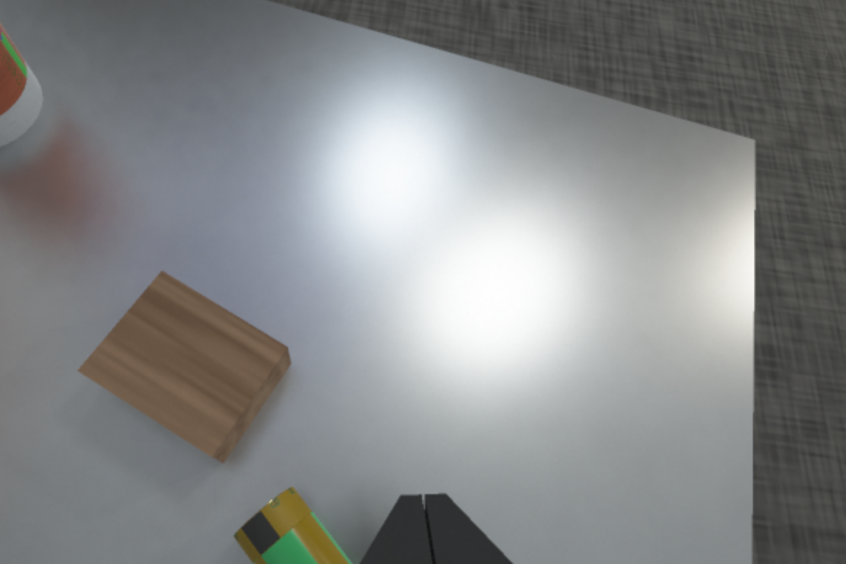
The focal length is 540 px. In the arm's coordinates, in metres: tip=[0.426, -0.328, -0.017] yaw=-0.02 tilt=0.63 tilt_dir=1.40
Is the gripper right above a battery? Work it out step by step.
Battery: at (296, 560)
Where the gripper would land if lowered straight down: (394, 507)
Gap right in the picture: about -0.036 m
Gap up in the picture: about -0.015 m
Picture right, in the arm's axes = (cos(yaw), sin(yaw)) = (cos(-0.02), sin(-0.02)) = (1.000, -0.020)
Picture up, in the arm's axes = (-sin(yaw), cos(yaw)) = (0.020, 1.000)
Move = gap right * picture right + gap up * picture up = -0.036 * (1.000, -0.020) + (-0.015) * (0.020, 1.000) = (-0.036, -0.014) m
Goal = tip + move = (0.426, -0.328) + (-0.036, -0.014) = (0.390, -0.342) m
Length of the move = sqrt((-0.036)^2 + (-0.014)^2) = 0.039 m
Lined up (within 0.02 m)? 0.039 >= 0.02, so no
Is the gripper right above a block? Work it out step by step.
Block: at (190, 365)
Where the gripper would land if lowered straight down: (394, 507)
Gap right in the picture: about -0.076 m
Gap up in the picture: about 0.051 m
Picture right, in the arm's axes = (cos(yaw), sin(yaw)) = (cos(-0.02), sin(-0.02)) = (1.000, -0.020)
Picture up, in the arm's axes = (-sin(yaw), cos(yaw)) = (0.020, 1.000)
Move = gap right * picture right + gap up * picture up = -0.076 * (1.000, -0.020) + 0.051 * (0.020, 1.000) = (-0.075, 0.053) m
Goal = tip + move = (0.426, -0.328) + (-0.075, 0.053) = (0.351, -0.275) m
Length of the move = sqrt((-0.075)^2 + 0.053^2) = 0.092 m
Lined up (within 0.02 m)? 0.092 >= 0.02, so no
